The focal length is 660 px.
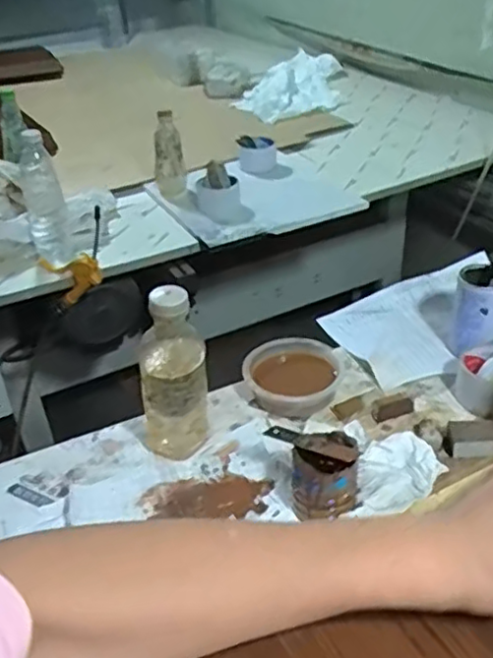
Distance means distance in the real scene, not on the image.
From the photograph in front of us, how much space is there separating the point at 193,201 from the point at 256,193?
125mm

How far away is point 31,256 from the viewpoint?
1164 mm

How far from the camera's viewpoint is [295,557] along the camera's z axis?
0.33 metres

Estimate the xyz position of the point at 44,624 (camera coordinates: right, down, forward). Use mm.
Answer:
(-89, 131, 297)

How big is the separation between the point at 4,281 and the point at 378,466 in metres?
0.69

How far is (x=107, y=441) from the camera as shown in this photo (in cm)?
79.8

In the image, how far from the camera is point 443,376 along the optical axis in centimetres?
88.0

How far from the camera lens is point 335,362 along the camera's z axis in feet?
2.85

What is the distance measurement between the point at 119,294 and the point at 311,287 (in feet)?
2.77

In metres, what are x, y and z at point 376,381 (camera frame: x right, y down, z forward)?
(0.173, 0.069, 0.874)

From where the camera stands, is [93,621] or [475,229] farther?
[475,229]

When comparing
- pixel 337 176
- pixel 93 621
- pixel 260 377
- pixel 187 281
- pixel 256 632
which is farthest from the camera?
pixel 187 281

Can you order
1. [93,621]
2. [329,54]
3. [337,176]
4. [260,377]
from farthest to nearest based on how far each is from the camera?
1. [329,54]
2. [337,176]
3. [260,377]
4. [93,621]

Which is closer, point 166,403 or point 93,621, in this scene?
point 93,621

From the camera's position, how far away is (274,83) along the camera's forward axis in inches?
74.44

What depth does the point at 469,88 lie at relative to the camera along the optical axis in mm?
1832

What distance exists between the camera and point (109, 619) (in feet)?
1.01

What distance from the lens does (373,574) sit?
1.098 feet

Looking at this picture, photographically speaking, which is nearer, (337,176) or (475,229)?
(337,176)

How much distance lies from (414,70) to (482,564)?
194.5cm

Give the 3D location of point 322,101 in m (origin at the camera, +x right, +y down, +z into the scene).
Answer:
(0.212, -0.634, 1.844)

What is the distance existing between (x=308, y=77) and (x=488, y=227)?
28.50 inches

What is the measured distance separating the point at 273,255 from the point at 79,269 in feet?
2.58
